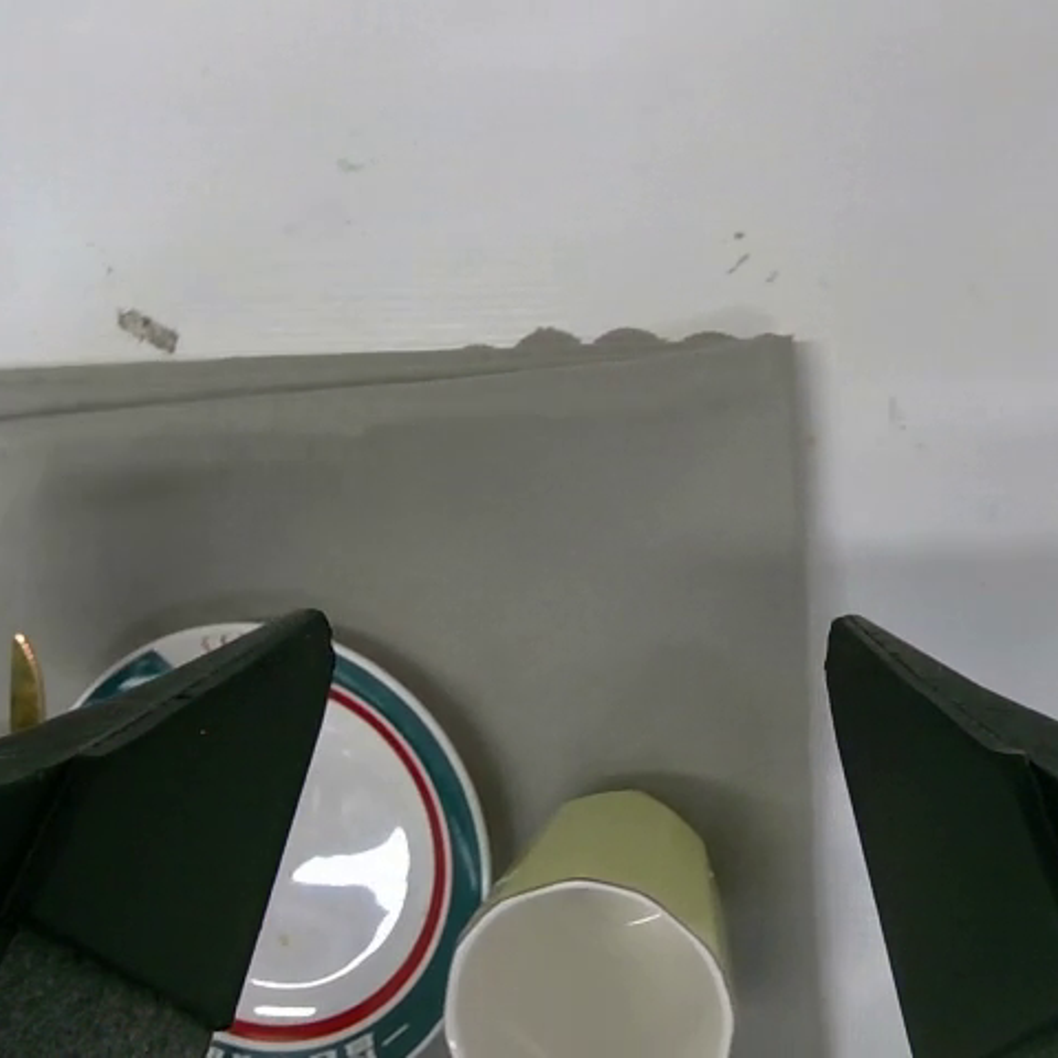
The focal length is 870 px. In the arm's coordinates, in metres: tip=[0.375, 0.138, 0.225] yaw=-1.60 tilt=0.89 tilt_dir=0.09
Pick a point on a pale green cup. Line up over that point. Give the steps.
Pale green cup: pixel (591, 957)
Spot straight below the gripper: (668, 577)
Offset right in the image ≈ -0.015 m
Offset up in the image ≈ -0.105 m
Image right, in the arm's axes = (cos(yaw), sin(yaw)) = (cos(-1.60), sin(-1.60)) = (-0.029, -1.000)
Image up, in the arm's axes = (-sin(yaw), cos(yaw)) = (1.000, -0.029)
Move = offset right × image right + offset up × image up = -0.015 × (-0.029, -1.000) + (-0.105) × (1.000, -0.029) = (-0.105, 0.018) m
Target = tip + move = (0.375, 0.138) + (-0.105, 0.018) = (0.270, 0.156) m
Length of the move = √((-0.105)² + 0.018²) = 0.107 m
Already lined up (within 0.02 m)? 0.107 ≥ 0.02, so no
